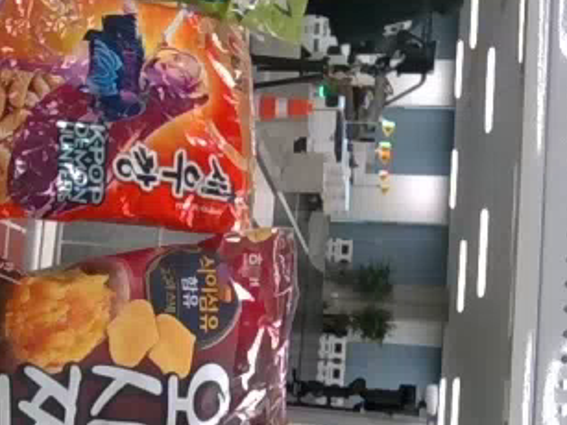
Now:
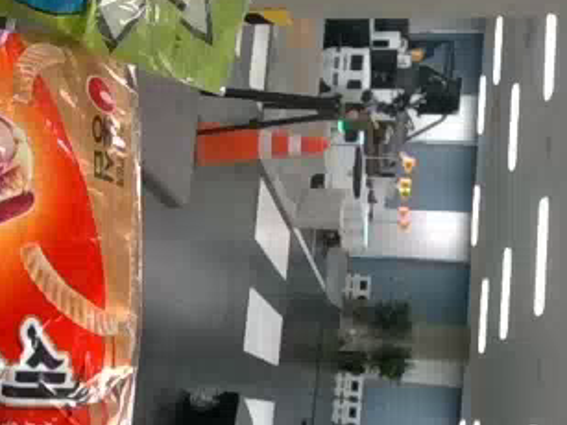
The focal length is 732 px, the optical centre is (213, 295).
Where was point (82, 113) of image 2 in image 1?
[226, 54]
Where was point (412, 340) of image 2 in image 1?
[393, 302]
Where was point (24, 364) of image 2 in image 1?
[211, 177]
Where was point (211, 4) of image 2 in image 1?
out of view
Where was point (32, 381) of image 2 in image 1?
[214, 186]
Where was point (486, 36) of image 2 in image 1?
out of view
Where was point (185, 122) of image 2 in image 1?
hidden
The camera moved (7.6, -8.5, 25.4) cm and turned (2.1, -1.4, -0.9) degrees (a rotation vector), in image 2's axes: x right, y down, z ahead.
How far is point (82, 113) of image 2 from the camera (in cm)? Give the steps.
In image 1: (226, 54)
Lens distortion: small
With the camera's turn undone = (226, 54) rotated by (-2.1, 1.4, 0.9) degrees = (247, 84)
Parallax in x = 247 - 82 = 165 px
Pixels from centre = 247 - 213 = 34 px
Depth = (focal length · move right - pixels from centre · move ahead) / parallax = (732 · 7.6 - 34 · 25.4) / 165 = (5563.2 - 863.6) / 165 = 4699.6 / 165 = 28.5 cm
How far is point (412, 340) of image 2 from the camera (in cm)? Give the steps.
In image 1: (393, 302)
Lens distortion: small
With the camera's turn undone = (393, 302) rotated by (-2.1, 1.4, 0.9) degrees = (412, 332)
Parallax in y = 332 - 340 = -8 px, too small to triangulate
Depth by eye ≈ 698.9 cm
